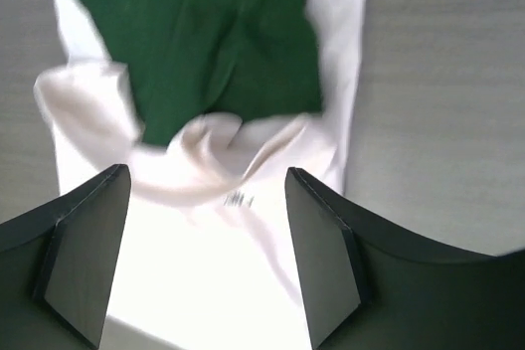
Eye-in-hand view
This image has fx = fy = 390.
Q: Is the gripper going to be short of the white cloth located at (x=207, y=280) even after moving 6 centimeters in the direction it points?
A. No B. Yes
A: A.
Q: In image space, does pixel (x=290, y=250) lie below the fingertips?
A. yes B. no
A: A.
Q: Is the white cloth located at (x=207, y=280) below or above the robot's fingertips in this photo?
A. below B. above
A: A.
